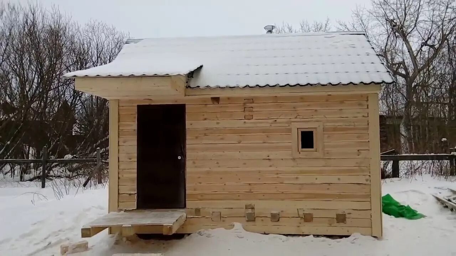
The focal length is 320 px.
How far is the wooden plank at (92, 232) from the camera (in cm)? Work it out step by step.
Endpoints: (81, 228), (107, 227)
Real span ≈ 38.0 cm
Span in the image = √((107 − 81)² + (228 − 227)²) = 26 px
Depth = focal length × real span ÷ span in the image = 320 × 38.0 ÷ 26 = 467.7 cm
